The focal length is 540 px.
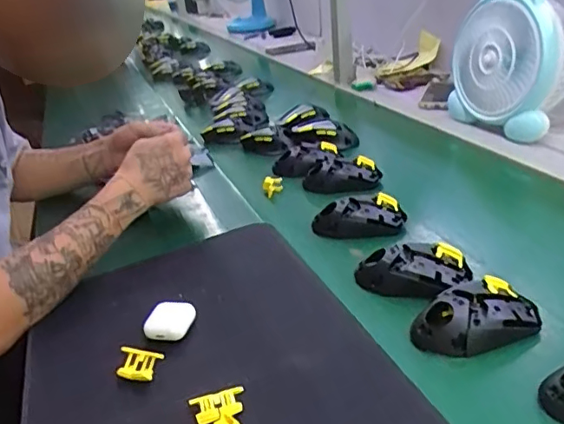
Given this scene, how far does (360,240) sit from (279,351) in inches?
9.15

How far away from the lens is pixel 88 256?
624mm

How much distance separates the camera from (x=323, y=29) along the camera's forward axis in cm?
220.2

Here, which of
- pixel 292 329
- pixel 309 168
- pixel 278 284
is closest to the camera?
pixel 292 329

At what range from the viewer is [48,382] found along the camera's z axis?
504mm

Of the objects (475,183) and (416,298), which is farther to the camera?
(475,183)

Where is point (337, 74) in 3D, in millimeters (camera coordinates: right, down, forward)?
(147, -361, 1418)

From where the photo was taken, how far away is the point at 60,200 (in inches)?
36.22

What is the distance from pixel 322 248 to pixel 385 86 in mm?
774

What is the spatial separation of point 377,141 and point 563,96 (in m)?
0.559

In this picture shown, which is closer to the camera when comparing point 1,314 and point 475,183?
point 1,314

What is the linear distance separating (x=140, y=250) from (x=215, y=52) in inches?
66.71

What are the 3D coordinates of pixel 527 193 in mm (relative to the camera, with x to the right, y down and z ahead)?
(485, -37, 1064)

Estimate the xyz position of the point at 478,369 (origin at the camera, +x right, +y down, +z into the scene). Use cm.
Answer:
(17.5, 14.0, 48.1)

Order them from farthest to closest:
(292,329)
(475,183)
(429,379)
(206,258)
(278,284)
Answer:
(475,183) > (206,258) > (278,284) > (292,329) > (429,379)

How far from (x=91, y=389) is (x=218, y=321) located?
0.434 ft

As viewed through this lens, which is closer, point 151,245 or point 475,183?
point 151,245

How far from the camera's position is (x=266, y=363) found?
1.579 ft

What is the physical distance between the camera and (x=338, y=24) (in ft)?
4.324

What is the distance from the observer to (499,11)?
903mm

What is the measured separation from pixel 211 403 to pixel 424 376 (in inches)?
7.22

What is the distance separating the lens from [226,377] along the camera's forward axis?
466mm

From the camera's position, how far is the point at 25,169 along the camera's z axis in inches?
34.01
